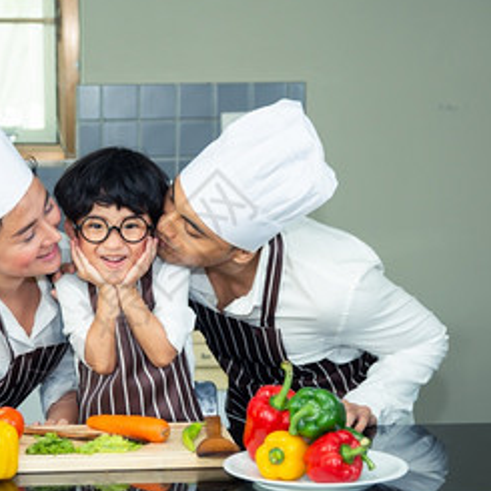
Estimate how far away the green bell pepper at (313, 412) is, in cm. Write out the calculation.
Edge pixels: (289, 415), (346, 415)
True span ≈ 9.1 cm
Span in the image = 346 - 289 = 57 px
Focal length ≈ 1170 px
Depth = focal length × true span / span in the image = 1170 × 9.1 / 57 = 186.8 cm
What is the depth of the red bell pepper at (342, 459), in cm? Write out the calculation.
Edge pixels: (305, 466), (373, 466)
True span ≈ 10.6 cm
Span in the image = 373 - 305 = 68 px
Depth = focal length × true span / span in the image = 1170 × 10.6 / 68 = 182.4 cm
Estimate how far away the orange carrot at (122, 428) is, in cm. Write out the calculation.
Edge pixels: (85, 422), (169, 432)
True span ≈ 15.3 cm
Span in the image = √((169 - 85)² + (432 - 422)²) = 85 px
Depth = focal length × true span / span in the image = 1170 × 15.3 / 85 = 210.6 cm
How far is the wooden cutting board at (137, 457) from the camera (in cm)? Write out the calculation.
Edge pixels: (19, 461), (224, 456)
True span ≈ 35.2 cm
Span in the image = √((224 - 19)² + (461 - 456)²) = 205 px
Depth = focal length × true span / span in the image = 1170 × 35.2 / 205 = 200.9 cm
